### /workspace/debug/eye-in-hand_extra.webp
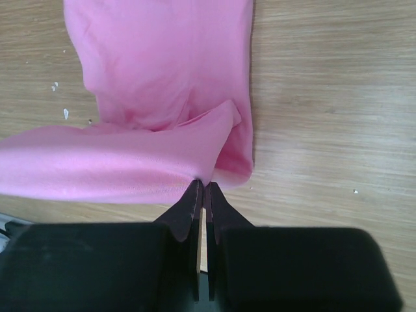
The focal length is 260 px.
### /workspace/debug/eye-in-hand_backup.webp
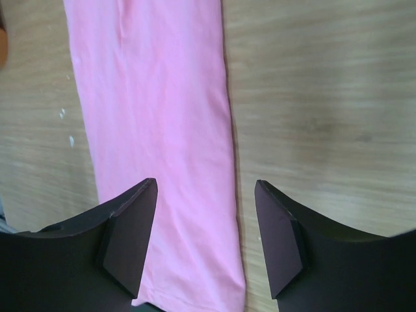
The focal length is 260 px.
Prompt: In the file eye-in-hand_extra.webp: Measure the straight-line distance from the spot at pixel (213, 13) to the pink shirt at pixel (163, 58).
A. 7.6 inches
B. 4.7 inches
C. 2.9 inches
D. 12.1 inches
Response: C.

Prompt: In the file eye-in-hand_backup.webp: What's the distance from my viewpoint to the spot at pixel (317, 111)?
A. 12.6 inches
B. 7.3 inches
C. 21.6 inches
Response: B.

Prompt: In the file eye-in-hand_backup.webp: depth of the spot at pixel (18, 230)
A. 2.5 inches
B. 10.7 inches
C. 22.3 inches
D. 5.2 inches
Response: C.

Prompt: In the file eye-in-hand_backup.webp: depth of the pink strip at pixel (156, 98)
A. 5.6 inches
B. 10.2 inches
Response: B.

